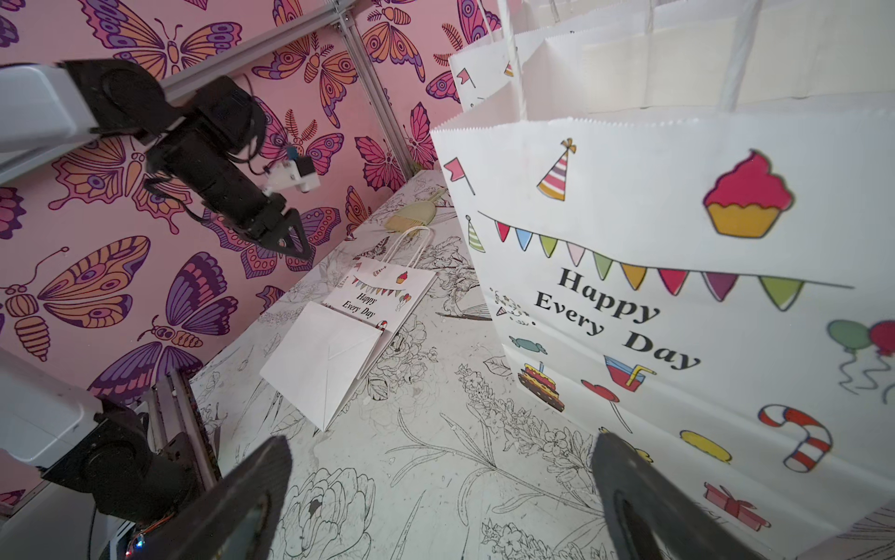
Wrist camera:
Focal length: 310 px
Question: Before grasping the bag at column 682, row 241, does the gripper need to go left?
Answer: No.

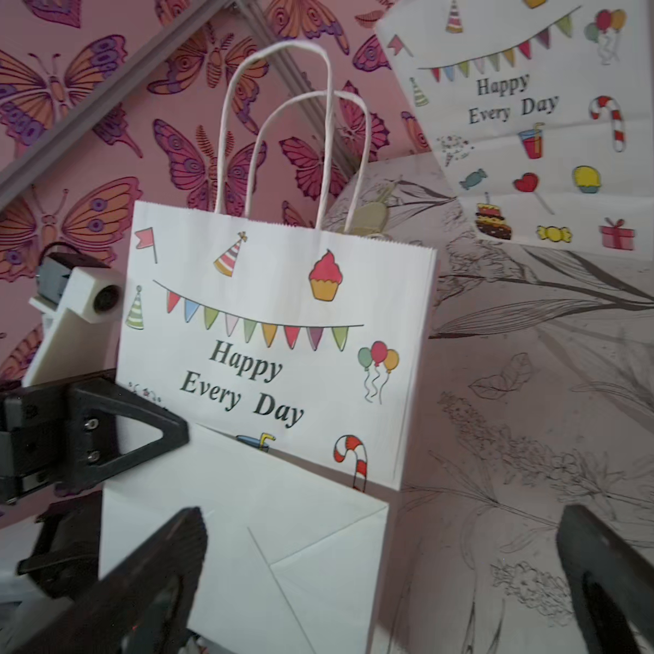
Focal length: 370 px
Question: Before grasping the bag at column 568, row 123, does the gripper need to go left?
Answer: No.

